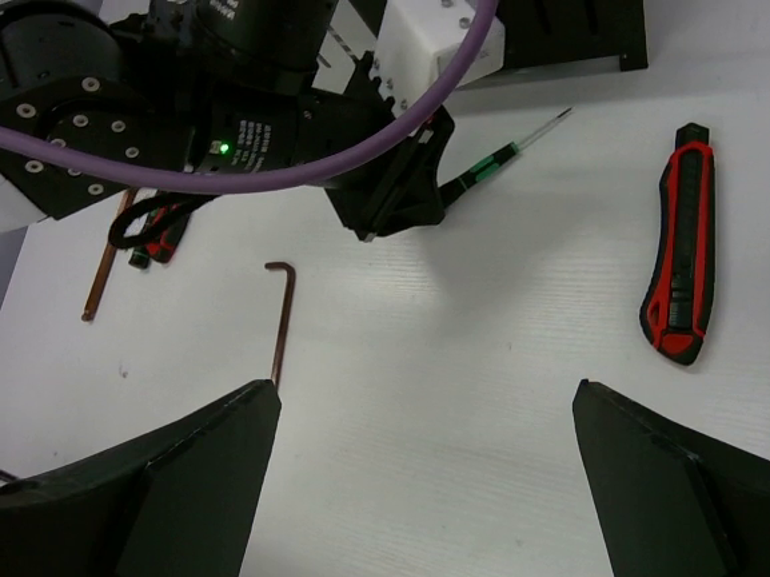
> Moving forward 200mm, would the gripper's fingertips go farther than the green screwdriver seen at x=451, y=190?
no
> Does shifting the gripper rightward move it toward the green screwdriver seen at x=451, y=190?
yes
